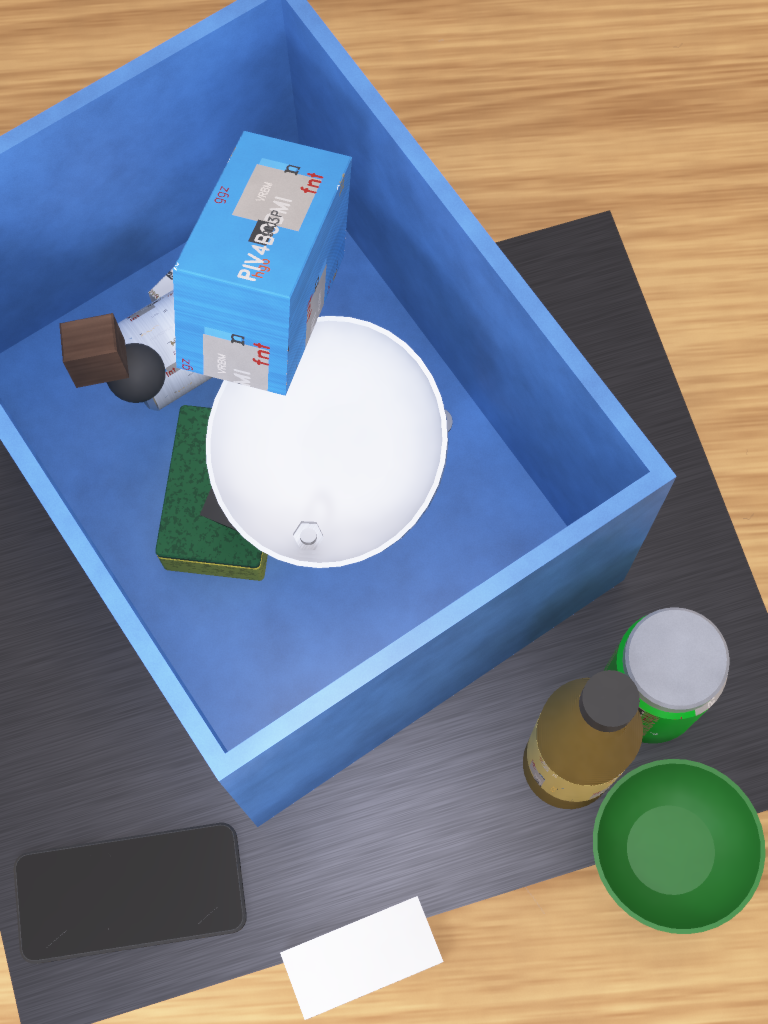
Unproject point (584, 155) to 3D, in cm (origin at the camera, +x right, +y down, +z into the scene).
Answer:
(15.1, -26.9, 117.2)

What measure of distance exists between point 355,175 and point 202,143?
10.6 centimetres

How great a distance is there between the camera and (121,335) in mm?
1010

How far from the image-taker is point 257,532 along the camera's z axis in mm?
956

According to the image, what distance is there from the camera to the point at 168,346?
1057 mm

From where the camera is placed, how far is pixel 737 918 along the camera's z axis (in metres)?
1.002

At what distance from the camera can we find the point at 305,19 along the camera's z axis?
0.955 m

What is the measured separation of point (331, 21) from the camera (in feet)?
3.973

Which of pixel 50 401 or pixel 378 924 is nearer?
pixel 378 924

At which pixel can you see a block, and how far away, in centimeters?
[94,350], 98.0 centimeters

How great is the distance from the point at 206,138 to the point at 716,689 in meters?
0.495

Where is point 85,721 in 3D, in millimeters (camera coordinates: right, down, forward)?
(-201, 141, 1047)

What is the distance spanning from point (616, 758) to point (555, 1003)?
206 mm

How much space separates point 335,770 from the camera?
1019 mm

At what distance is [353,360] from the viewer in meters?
0.973

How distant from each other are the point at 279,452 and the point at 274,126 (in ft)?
0.828

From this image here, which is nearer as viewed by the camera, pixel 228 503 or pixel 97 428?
pixel 228 503

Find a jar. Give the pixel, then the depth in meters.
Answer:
(672, 669), 0.933 meters

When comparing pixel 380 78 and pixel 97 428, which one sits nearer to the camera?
pixel 97 428
